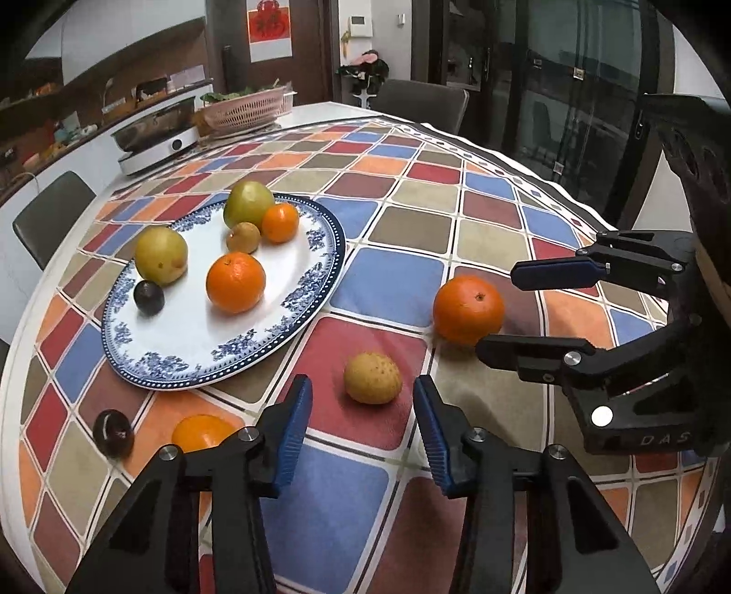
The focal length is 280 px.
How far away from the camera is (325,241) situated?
20.5 centimetres

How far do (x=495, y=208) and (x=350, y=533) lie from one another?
1.035 feet

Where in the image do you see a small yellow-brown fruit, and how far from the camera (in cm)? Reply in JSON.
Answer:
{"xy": [372, 378], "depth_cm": 12.3}

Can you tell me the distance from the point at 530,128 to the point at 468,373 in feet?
4.769

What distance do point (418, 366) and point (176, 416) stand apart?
142 millimetres

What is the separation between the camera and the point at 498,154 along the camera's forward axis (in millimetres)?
413

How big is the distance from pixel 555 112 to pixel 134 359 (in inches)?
60.37

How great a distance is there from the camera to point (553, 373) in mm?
88

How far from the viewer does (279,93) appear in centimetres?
52.8

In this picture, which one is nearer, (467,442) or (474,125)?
(467,442)

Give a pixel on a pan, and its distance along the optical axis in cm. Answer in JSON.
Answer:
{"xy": [156, 136], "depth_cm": 45.1}

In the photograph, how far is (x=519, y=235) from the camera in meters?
0.237

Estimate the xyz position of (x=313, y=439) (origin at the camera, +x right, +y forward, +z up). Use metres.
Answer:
(-0.023, 0.124, -0.062)

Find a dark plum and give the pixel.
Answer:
(113, 432)

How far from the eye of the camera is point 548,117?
846 millimetres

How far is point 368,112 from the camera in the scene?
687mm

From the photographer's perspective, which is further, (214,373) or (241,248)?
(241,248)

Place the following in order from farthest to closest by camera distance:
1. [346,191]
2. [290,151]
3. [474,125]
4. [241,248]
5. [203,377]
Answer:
[474,125] > [290,151] > [346,191] > [241,248] > [203,377]

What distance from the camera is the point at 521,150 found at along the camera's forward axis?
108.7 centimetres

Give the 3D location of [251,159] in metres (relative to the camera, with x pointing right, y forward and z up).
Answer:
(-0.188, 0.400, 0.257)

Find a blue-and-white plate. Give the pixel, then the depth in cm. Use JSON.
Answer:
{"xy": [183, 371], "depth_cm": 13.3}
